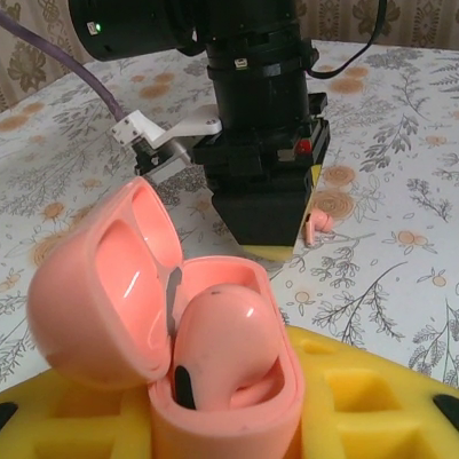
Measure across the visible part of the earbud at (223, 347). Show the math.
Real size ≈ 1.5 cm
Edges: (174, 347), (279, 347)
Size in the image = 279 - 174 = 105 px
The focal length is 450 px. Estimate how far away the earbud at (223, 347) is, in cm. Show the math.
Depth = focal length × real size / size in the image = 450 × 1.5 / 105 = 6.4 cm
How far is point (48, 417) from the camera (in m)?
0.06
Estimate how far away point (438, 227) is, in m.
0.33
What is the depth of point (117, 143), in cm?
48.2
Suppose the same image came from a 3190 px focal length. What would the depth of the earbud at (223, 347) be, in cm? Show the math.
Depth = focal length × real size / size in the image = 3190 × 1.5 / 105 = 45.6 cm
